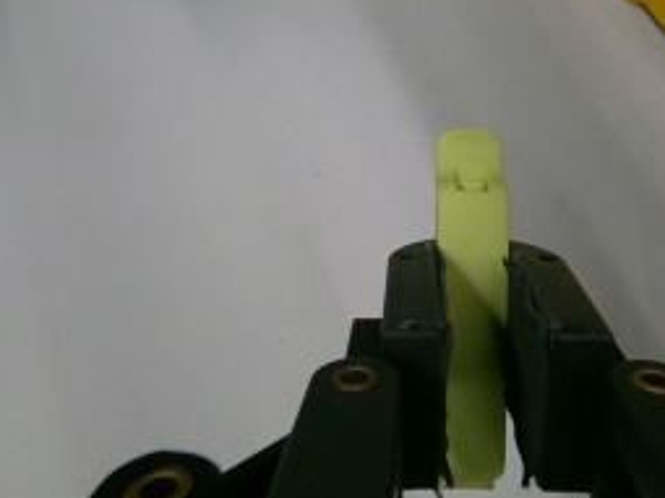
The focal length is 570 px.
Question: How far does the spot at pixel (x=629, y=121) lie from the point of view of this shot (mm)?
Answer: ~224 millimetres

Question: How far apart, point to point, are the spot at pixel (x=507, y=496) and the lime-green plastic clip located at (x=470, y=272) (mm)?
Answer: ~139 millimetres

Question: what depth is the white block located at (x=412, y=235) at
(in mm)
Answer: not in frame

